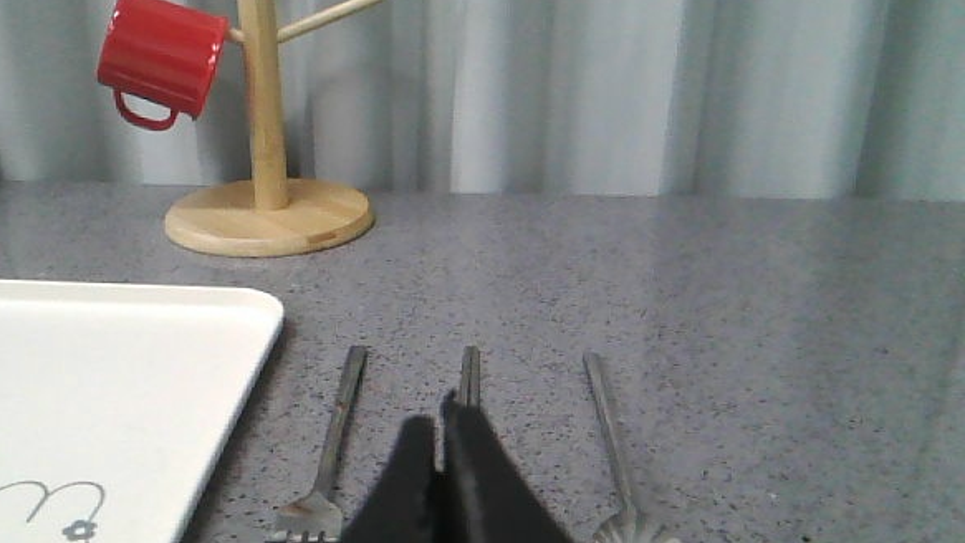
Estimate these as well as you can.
The off-center distance of the plate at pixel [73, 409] from the gripper centerline is 16.5 centimeters to the left.
To aim the arm at the fork at pixel [308, 525], jog it 4.6 centimeters to the left and 11.8 centimeters down.
The remaining forward travel before the fingers are even with the fork at pixel [308, 525] is 13.4 centimeters.
